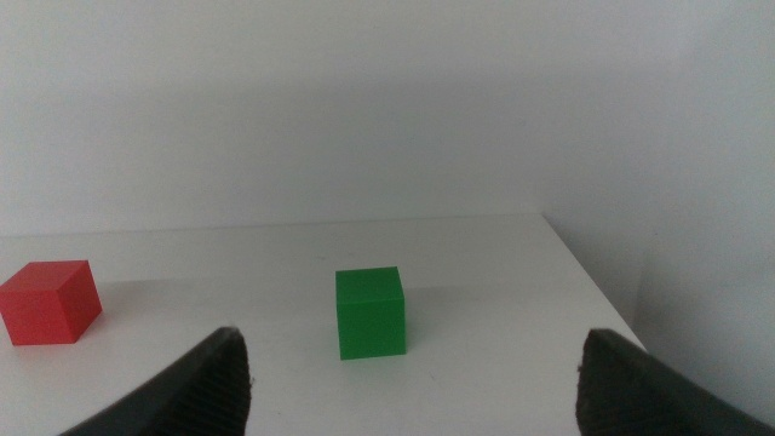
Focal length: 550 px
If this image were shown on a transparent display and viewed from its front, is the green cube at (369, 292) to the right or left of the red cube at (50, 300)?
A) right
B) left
A)
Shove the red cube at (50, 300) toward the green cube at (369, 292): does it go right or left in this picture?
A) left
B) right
B)
